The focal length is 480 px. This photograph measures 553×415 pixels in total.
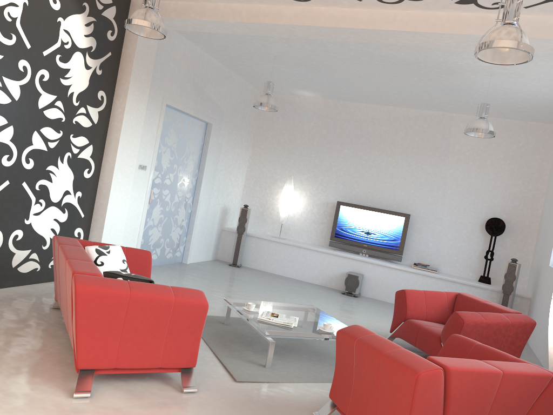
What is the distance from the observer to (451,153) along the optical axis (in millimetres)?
8610

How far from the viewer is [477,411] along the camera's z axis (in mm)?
2697

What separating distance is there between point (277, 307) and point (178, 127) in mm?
3688

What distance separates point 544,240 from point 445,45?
407 cm

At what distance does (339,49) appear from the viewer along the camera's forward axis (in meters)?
6.31

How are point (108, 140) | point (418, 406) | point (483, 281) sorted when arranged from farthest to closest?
point (483, 281) > point (108, 140) > point (418, 406)

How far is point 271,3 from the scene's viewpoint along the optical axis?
520 cm

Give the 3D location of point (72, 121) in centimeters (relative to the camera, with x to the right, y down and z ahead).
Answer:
(-230, -97, 538)

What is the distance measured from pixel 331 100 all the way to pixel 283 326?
6033mm

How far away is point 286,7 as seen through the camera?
5189 mm

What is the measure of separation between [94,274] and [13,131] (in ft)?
7.85

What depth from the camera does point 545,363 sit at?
584 centimetres

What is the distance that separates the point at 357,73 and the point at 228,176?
327 centimetres

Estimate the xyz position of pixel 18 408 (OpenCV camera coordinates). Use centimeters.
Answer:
(-147, 115, 273)

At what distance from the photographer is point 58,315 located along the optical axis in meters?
4.44

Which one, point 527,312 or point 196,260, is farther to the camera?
point 196,260

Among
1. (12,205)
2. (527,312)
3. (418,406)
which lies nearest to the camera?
(418,406)

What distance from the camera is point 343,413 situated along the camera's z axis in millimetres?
3203

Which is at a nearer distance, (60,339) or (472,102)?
(60,339)

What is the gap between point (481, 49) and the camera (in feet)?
10.8

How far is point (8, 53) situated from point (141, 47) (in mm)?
1737

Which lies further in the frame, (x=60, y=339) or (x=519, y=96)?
(x=519, y=96)

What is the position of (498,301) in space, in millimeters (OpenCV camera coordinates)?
(3578, 1509, 7711)
